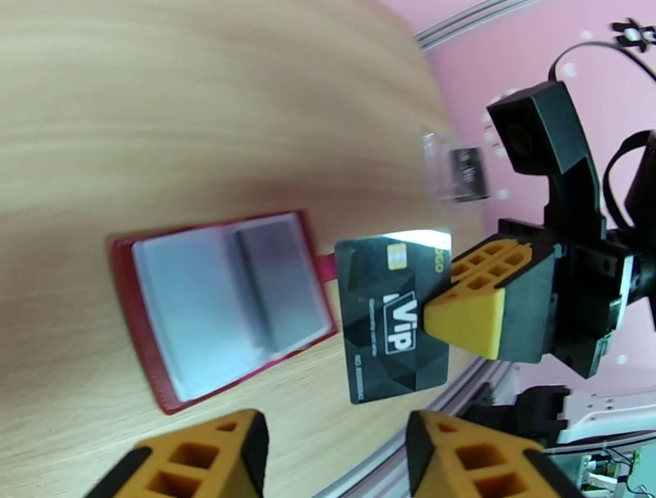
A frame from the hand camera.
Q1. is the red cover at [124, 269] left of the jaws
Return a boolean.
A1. True

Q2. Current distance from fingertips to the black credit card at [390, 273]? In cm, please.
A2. 8 cm

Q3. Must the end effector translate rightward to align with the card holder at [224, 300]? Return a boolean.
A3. False

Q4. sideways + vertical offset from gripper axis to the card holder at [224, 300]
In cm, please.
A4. Left 7 cm and down 4 cm

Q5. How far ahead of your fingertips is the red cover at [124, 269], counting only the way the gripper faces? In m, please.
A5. 0.09 m

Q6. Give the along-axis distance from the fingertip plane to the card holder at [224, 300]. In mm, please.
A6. 114 mm

